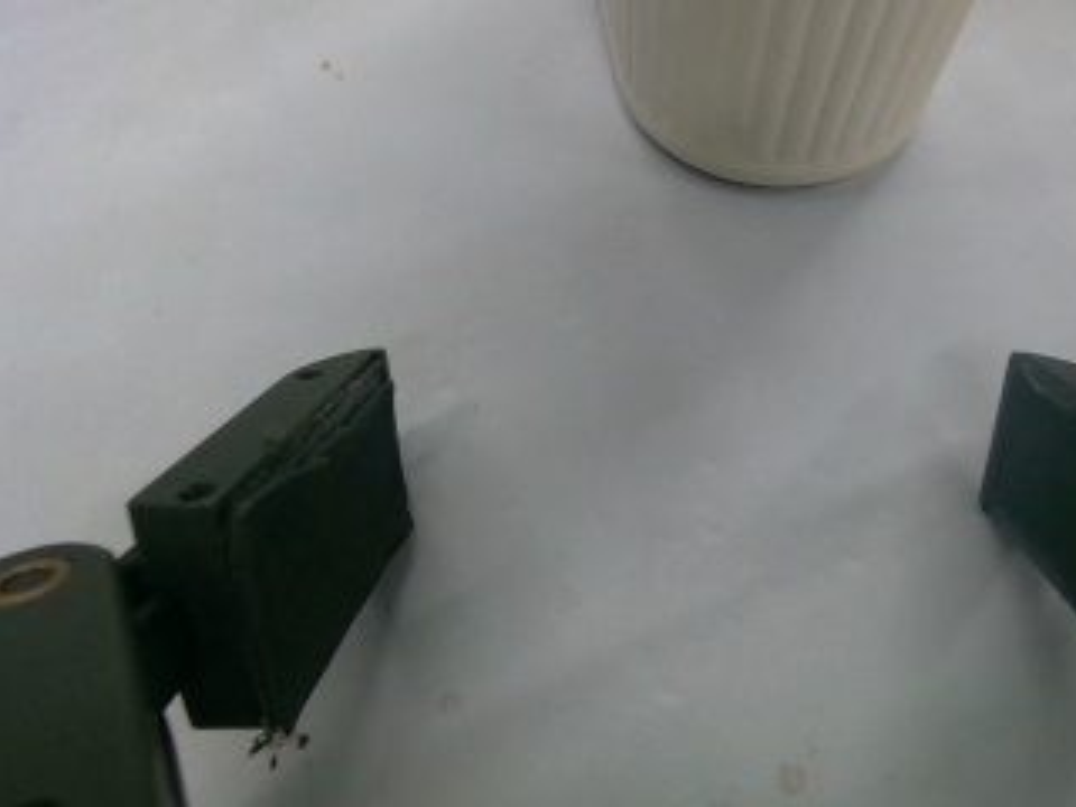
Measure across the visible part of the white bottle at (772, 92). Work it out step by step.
True span: about 5.0 cm
Edges: (623, 92), (929, 92)
Span in the image = 929 - 623 = 306 px
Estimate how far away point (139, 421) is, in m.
0.107
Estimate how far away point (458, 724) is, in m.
0.092
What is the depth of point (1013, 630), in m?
0.097
